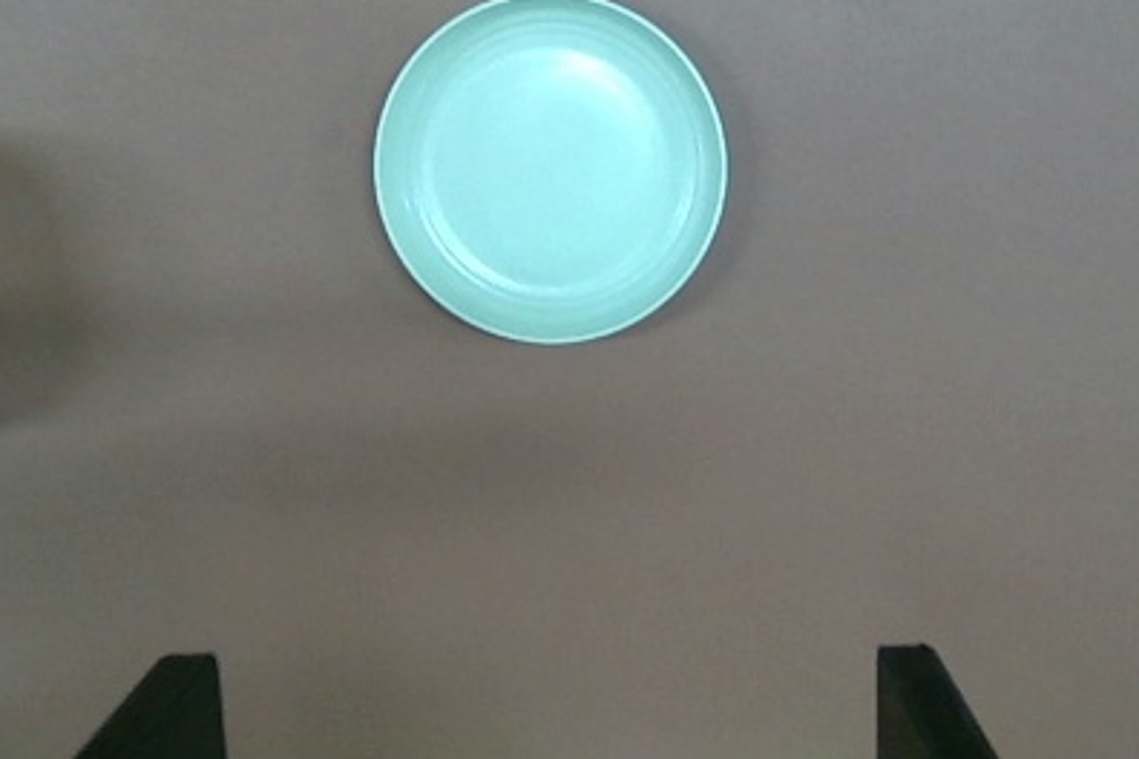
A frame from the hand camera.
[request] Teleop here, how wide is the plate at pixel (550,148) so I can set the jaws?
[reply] About 19.8 centimetres.
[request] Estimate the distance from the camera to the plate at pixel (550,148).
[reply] About 63.8 centimetres.
